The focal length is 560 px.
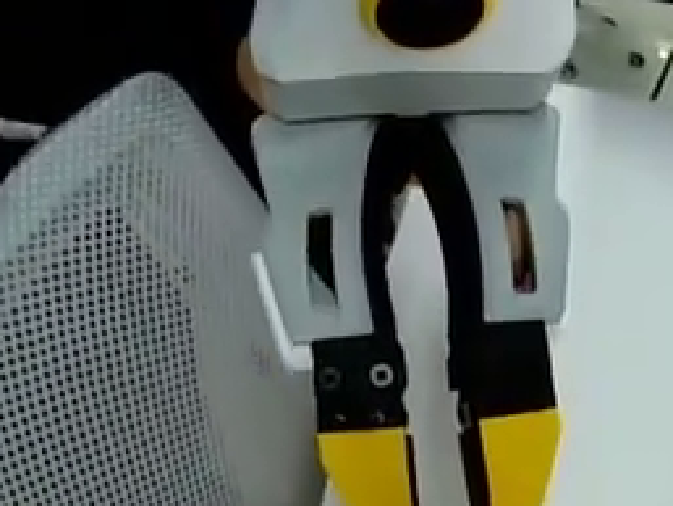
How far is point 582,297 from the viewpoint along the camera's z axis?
294 mm

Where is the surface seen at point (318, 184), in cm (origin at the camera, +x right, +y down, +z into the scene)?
(-0.5, -1.8, 14.4)

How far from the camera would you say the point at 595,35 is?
213.8 centimetres

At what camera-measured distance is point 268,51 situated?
12.5 centimetres

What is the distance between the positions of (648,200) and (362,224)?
290mm

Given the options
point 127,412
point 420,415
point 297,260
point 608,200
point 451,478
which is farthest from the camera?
point 608,200

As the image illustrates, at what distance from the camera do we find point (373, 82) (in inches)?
5.21

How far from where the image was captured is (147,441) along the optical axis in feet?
0.653

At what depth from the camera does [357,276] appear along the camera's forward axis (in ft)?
0.451

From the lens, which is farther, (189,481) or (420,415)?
(420,415)

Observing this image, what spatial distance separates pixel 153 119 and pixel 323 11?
0.113 meters

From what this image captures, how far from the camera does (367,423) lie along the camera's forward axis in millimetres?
128

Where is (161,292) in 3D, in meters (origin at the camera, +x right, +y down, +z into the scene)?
(-0.069, 0.013, 0.210)

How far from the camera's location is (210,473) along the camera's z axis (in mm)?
219

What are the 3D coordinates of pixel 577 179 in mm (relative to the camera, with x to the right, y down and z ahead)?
(166, -57, 365)

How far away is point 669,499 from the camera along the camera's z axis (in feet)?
0.673

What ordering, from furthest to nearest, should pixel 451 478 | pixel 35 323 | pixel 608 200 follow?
pixel 608 200, pixel 451 478, pixel 35 323

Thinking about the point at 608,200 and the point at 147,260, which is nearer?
the point at 147,260

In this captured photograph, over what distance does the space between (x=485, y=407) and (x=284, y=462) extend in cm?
15.0

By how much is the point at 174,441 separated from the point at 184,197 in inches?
3.80

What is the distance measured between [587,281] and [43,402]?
0.284 metres

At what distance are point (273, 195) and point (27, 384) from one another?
0.105m

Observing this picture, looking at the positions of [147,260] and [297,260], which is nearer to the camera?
[297,260]
